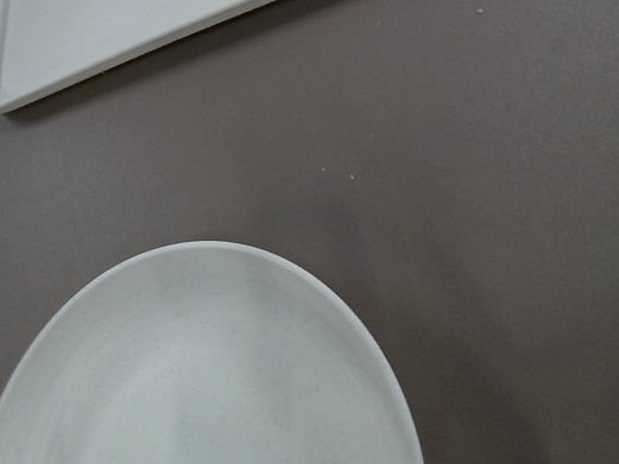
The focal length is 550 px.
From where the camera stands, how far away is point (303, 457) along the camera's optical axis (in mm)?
207

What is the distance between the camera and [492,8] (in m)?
0.229

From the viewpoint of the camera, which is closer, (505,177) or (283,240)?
(505,177)

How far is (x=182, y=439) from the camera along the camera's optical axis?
23.2 centimetres

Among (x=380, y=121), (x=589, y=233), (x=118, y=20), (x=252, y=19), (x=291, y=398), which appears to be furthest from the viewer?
(x=118, y=20)

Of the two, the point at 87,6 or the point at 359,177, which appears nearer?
the point at 359,177

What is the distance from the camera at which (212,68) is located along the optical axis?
289 millimetres

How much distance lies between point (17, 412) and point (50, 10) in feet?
0.832

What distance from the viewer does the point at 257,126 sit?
10.46 inches

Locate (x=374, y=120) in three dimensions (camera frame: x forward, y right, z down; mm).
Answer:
(238, 28, -49)

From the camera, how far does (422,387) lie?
19.9 centimetres

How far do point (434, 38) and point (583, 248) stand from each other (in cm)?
11.0

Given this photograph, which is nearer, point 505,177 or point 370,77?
point 505,177

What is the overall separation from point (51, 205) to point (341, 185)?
17.5 cm

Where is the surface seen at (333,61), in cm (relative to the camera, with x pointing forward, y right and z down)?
(25.7, 1.1, -8.0)

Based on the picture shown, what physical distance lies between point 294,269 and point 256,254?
0.017 meters

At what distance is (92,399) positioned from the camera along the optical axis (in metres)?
0.254

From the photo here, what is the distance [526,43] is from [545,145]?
45 mm

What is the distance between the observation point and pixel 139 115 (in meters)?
0.303

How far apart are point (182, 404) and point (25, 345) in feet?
0.361

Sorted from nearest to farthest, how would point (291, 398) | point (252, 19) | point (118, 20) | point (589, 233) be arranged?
point (589, 233) < point (291, 398) < point (252, 19) < point (118, 20)

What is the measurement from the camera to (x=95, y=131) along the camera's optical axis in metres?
0.314

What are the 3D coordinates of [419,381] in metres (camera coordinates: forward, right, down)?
(0.200, 0.041, 0.055)
